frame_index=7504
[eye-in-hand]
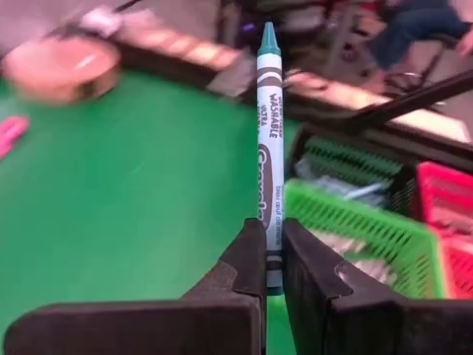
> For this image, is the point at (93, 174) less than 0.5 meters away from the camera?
Yes
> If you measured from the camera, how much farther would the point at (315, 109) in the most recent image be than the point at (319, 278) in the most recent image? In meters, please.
About 0.439 meters
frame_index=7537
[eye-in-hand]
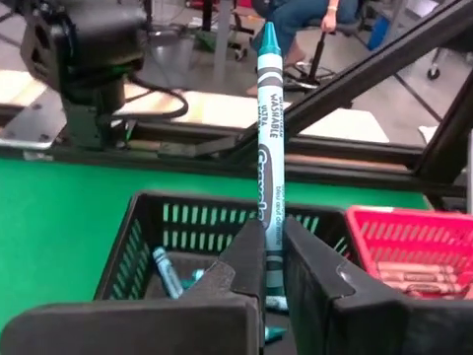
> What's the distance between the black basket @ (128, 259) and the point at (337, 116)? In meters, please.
About 0.362 meters
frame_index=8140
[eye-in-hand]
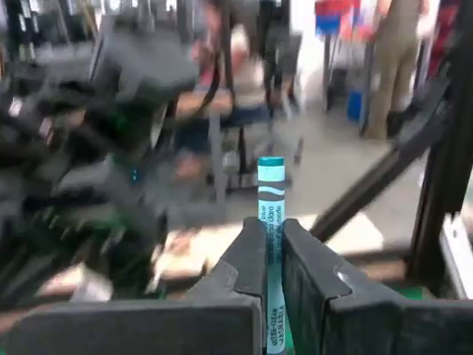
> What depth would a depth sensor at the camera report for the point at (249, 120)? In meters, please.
About 1.668 meters
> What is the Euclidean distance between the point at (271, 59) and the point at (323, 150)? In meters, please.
About 1.326 meters
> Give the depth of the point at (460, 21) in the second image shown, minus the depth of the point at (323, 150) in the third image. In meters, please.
-2.547 meters
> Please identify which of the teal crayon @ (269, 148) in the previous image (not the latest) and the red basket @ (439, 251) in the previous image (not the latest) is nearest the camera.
The teal crayon
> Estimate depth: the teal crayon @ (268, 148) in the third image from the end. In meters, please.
About 0.107 meters
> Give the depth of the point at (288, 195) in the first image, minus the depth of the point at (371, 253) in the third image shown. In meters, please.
-0.106 meters
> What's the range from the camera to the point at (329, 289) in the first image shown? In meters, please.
About 0.061 meters
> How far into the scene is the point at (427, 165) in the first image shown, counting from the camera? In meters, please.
About 0.368 meters
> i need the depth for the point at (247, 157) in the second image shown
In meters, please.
About 0.316 meters
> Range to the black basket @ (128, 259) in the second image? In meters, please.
About 0.196 meters
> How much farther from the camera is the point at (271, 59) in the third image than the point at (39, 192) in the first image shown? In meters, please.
1.305 meters
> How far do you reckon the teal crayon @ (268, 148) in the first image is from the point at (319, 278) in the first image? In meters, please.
About 0.052 meters
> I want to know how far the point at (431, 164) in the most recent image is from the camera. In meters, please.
About 0.324 meters
